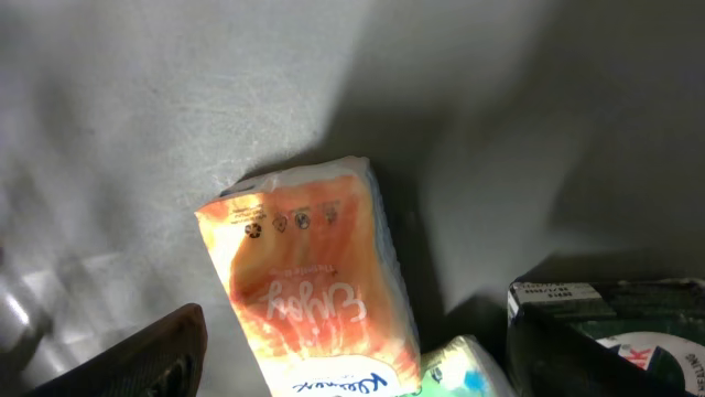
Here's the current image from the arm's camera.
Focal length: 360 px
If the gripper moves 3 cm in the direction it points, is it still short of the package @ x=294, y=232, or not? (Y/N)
N.
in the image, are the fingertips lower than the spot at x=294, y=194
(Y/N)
Y.
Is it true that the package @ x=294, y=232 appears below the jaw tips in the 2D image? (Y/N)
N.
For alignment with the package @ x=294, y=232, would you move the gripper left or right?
Left.
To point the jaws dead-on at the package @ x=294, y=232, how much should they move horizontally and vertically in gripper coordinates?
1.6 cm left, 2.0 cm up.
